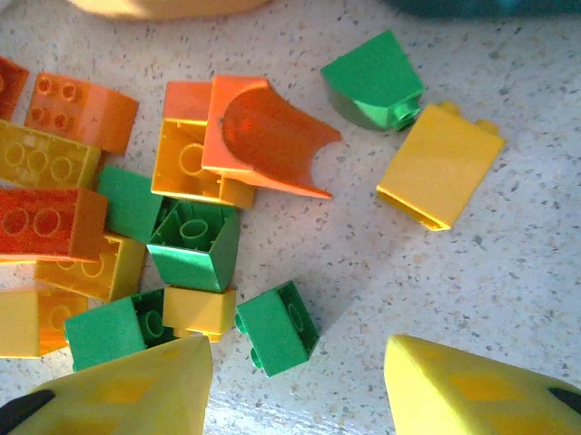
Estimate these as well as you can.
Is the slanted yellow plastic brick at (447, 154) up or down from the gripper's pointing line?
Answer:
Up
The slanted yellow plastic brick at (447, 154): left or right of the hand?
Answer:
Right
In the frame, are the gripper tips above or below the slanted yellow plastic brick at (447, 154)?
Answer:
Below
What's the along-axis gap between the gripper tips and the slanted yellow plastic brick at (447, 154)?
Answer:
~6.1 cm
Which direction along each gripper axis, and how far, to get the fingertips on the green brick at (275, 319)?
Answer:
0.8 cm left, 2.7 cm down, 4.3 cm forward
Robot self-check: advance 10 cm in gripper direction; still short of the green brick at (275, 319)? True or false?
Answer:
False
